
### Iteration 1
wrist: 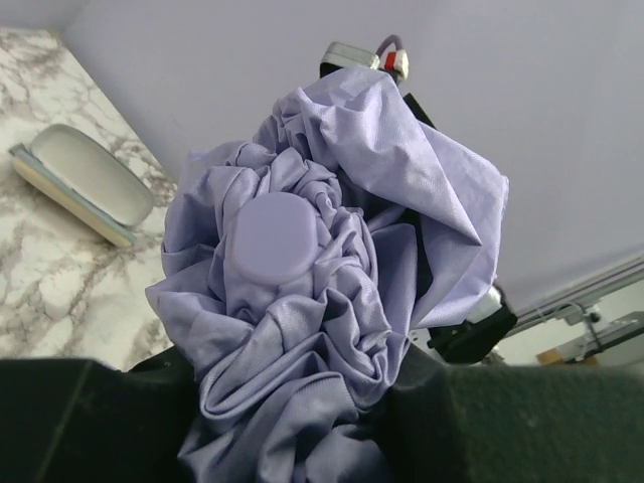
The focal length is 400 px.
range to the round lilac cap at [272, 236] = 8.3 centimetres
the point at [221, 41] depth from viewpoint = 75.2 centimetres
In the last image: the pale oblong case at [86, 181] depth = 60.0 centimetres
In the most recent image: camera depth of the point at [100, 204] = 61.3 centimetres

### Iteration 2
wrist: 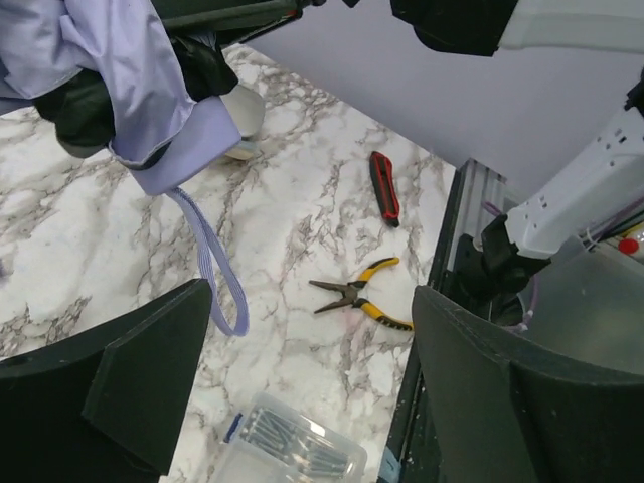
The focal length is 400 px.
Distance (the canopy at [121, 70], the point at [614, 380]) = 14.5 centimetres
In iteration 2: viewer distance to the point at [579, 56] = 62.0 centimetres
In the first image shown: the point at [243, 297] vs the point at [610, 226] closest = The point at [243, 297]
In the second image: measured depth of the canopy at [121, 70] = 12.1 centimetres
